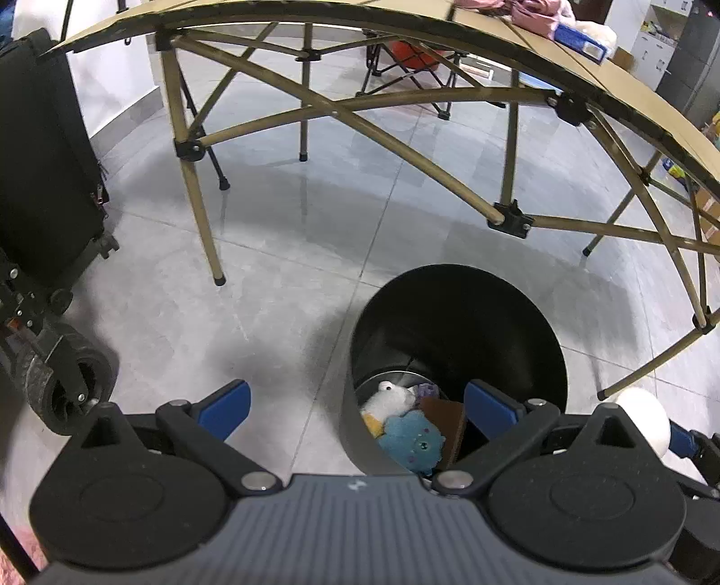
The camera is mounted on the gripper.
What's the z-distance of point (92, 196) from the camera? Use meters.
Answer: About 0.499 m.
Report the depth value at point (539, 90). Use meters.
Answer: I'd say 0.214 m.
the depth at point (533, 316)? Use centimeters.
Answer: Close to 32.4 cm.
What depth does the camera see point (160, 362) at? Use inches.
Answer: That's 20.3 in.
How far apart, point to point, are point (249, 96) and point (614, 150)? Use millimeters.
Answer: My estimate is 1213 mm.
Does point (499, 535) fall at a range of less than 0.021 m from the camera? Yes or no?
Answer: No
